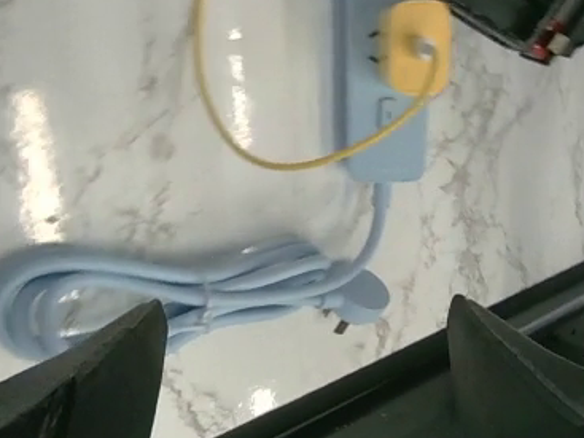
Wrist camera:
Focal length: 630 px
<question>If this photo were printed on thin paper, held up to a light and viewed from the back, on which side would the yellow plug be: right or left?</question>
<answer>left</answer>
<question>If this photo were flipped left-to-right, on which side would the yellow plug appear, right or left?</question>
<answer>left</answer>
